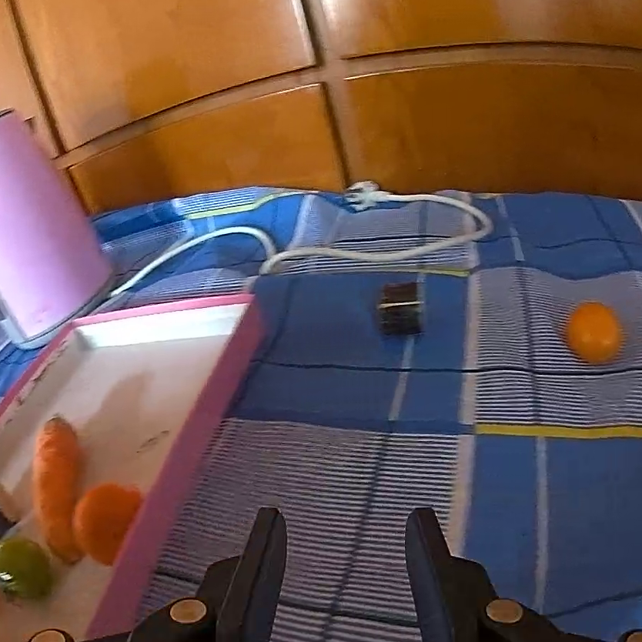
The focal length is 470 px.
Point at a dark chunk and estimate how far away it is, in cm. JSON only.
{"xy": [399, 307], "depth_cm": 28.4}
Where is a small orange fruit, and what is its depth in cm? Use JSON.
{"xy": [594, 332], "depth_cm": 24.1}
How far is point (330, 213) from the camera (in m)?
0.46
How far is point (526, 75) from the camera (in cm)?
35.8
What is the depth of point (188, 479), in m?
0.23
